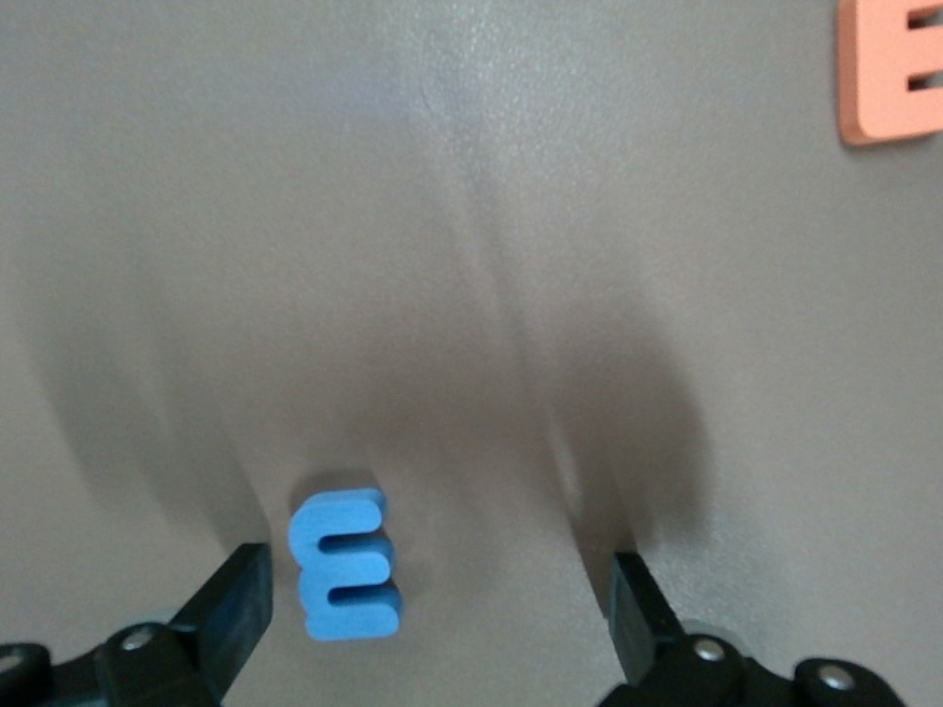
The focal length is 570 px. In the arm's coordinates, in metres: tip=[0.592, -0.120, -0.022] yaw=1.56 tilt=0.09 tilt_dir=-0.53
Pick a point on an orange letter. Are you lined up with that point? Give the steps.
Orange letter: pixel (886, 52)
Where the gripper would land: (440, 575)
Error right in the picture ≈ 0.097 m
Error up in the picture ≈ 0.128 m
Picture right, in the arm's axes = (cos(yaw), sin(yaw)) = (cos(1.56), sin(1.56)) = (0.011, 1.000)
Picture up, in the arm's axes = (-sin(yaw), cos(yaw)) = (-1.000, 0.011)
Move = error right × picture right + error up × picture up = 0.097 × (0.011, 1.000) + 0.128 × (-1.000, 0.011) = (-0.127, 0.098) m
New position = tip + move = (0.592, -0.120) + (-0.127, 0.098) = (0.465, -0.022) m
Distance to move = √((-0.127)² + 0.098²) = 0.160 m
Lined up (within 0.02 m)? 0.160 ≥ 0.02, so no
